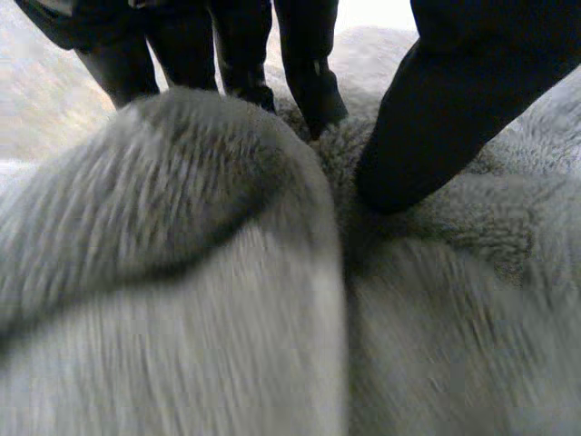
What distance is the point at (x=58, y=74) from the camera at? 47.6 cm
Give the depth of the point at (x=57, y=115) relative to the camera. 48.6 cm
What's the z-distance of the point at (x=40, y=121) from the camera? 48.0 cm
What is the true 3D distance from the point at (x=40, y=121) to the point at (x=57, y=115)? 2.2 cm
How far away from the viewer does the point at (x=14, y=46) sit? 45.1 cm
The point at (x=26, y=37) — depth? 45.4 cm
